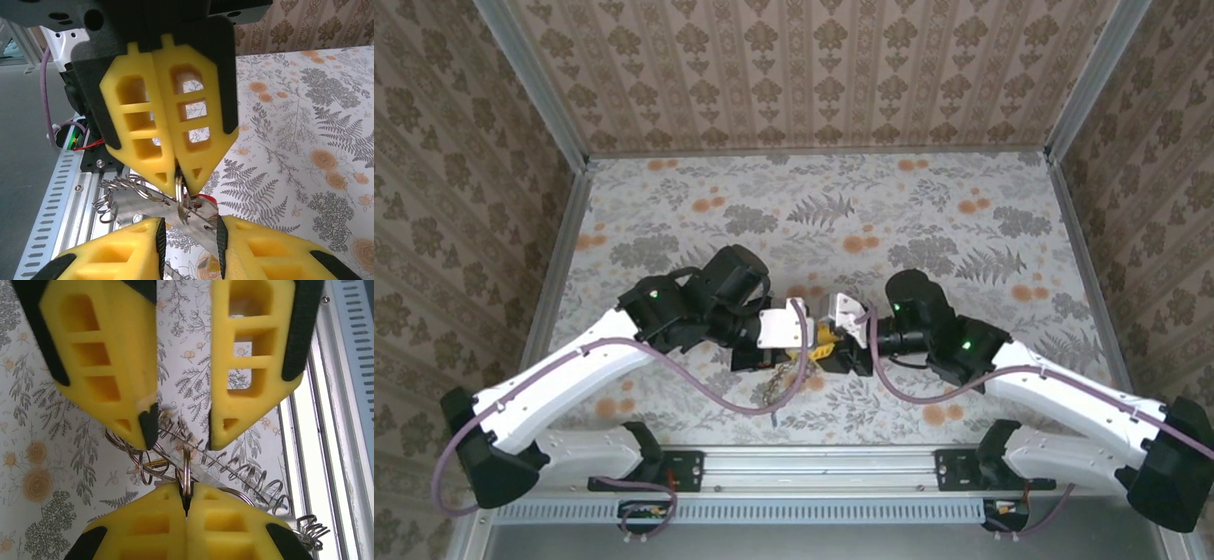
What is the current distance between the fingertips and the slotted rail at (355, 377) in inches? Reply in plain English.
The slotted rail at (355, 377) is located 12.0 in from the end effector's fingertips.
